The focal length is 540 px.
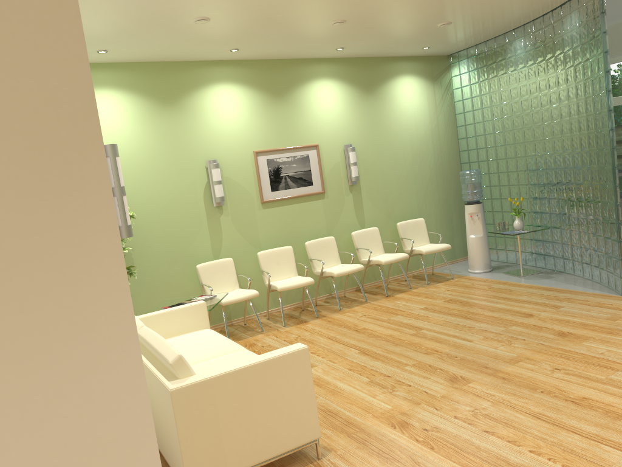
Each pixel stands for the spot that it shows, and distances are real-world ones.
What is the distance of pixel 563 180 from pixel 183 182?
484 centimetres

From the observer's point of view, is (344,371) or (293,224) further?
(293,224)

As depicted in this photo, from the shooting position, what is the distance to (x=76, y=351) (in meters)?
2.28

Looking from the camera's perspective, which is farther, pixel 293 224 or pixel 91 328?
pixel 293 224

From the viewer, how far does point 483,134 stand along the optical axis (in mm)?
8323

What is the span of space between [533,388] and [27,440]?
333 cm

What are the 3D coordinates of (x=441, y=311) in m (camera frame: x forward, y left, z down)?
(6.25, -1.51, 0.91)

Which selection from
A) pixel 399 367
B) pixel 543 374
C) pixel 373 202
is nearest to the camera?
pixel 543 374

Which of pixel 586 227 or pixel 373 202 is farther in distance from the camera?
pixel 373 202

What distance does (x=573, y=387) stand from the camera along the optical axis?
3.90m

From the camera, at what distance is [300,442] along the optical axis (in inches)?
131

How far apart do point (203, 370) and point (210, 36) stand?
3577 millimetres

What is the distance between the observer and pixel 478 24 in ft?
22.5

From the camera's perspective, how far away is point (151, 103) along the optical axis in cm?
641

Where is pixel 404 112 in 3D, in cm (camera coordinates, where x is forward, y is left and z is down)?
(828, -143, -186)

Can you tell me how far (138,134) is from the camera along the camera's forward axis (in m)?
6.35

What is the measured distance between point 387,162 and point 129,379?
6.32m

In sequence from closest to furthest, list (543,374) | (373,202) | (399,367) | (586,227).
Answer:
1. (543,374)
2. (399,367)
3. (586,227)
4. (373,202)

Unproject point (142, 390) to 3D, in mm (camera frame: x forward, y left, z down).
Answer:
(2419, 757, 705)

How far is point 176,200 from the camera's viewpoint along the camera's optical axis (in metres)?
6.59

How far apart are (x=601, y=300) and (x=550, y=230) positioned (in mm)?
1715

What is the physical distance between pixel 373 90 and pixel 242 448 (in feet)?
19.9

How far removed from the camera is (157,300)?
6.51 m
